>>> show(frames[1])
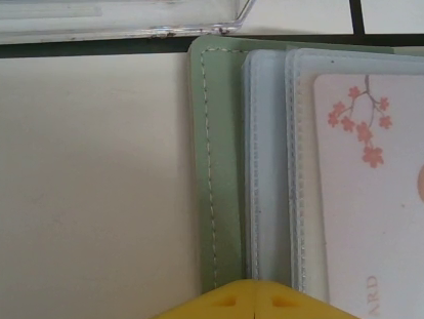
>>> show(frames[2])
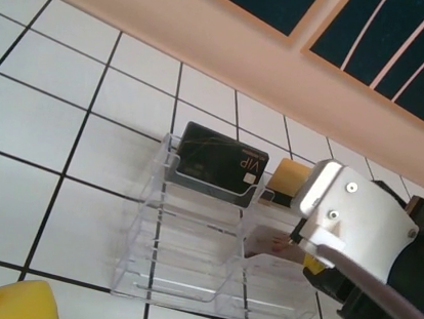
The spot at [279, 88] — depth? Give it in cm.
70.1 cm
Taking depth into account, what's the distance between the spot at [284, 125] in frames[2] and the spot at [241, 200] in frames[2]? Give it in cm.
33.1 cm
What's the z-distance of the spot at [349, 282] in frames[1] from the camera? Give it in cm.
9.6 cm
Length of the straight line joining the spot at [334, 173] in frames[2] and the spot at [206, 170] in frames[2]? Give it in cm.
14.1 cm
